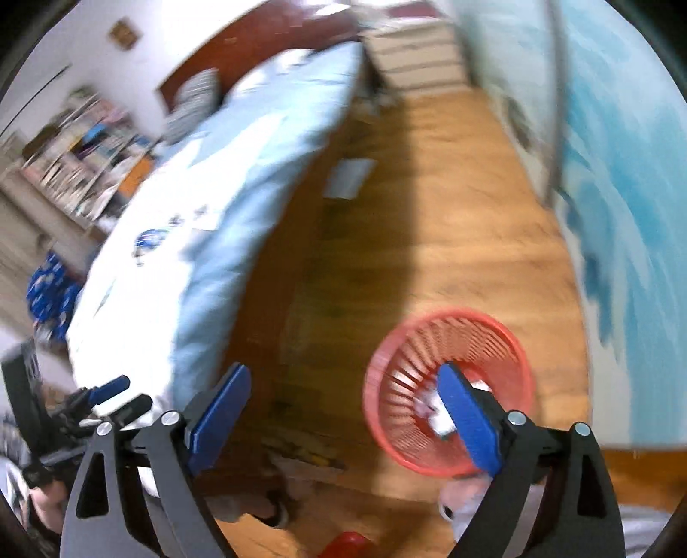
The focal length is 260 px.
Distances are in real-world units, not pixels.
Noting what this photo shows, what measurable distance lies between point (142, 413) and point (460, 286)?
715mm

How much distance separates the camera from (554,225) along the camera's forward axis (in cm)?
60.1

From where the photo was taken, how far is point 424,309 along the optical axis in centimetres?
68.2

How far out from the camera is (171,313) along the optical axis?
282 millimetres

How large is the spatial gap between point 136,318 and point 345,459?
1.858 feet

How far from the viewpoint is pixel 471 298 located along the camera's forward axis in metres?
0.638

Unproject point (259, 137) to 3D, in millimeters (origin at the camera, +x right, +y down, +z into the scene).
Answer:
(-175, -331, 465)

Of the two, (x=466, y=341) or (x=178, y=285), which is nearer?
(x=178, y=285)

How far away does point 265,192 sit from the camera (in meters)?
0.392

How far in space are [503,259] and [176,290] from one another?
756 millimetres

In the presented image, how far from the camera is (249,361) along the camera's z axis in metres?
0.382

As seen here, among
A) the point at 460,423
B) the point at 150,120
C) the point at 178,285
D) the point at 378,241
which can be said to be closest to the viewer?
the point at 460,423

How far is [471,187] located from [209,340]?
89.7 centimetres

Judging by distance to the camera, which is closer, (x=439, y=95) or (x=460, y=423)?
(x=460, y=423)

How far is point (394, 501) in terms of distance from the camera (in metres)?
0.481

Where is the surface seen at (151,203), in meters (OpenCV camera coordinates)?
(-0.798, -0.379, 0.841)

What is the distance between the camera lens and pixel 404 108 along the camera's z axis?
121.2cm
